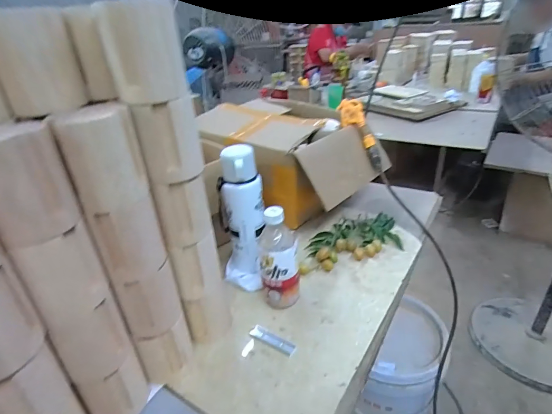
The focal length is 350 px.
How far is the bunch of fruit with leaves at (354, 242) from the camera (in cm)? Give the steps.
Opposite edges: (299, 266), (400, 238)
Physical size parallel to the image plane ≈ 23.3 cm
Size in pixels = √((400 − 299)² + (266 − 238)²) = 105 px
Distance = focal length × physical size / size in pixels = 350 × 23.3 / 105 = 77.7 cm
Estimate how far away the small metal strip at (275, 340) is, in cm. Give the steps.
Opposite edges: (251, 329), (294, 351)
Physical size parallel to the image plane ≈ 8.0 cm
Size in pixels = √((294 − 251)² + (351 − 329)²) = 48 px
Distance = focal length × physical size / size in pixels = 350 × 8.0 / 48 = 58.3 cm
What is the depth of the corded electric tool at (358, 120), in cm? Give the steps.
Opposite edges: (350, 99), (378, 174)
Physical size parallel to the image plane ≈ 19.9 cm
Size in pixels = √((378 − 350)² + (174 − 99)²) = 80 px
Distance = focal length × physical size / size in pixels = 350 × 19.9 / 80 = 87.1 cm
